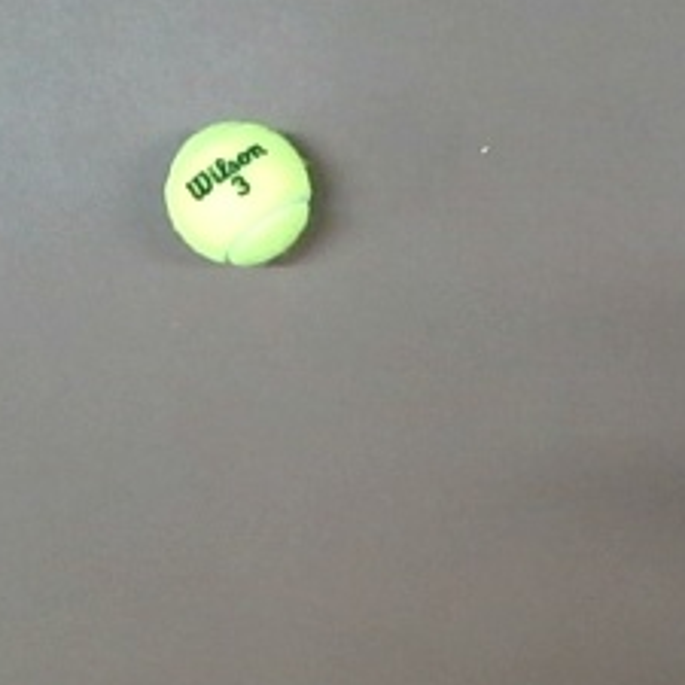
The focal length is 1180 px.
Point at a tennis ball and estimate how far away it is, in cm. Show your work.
Location: (235, 187)
Endpoints: (165, 194), (309, 194)
Apparent size = 309 − 165 = 144 px
Actual size ≈ 6.7 cm
Distance = focal length × actual size ÷ apparent size = 1180 × 6.7 ÷ 144 = 54.9 cm
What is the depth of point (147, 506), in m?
0.633
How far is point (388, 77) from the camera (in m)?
0.596
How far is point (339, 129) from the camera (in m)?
0.600
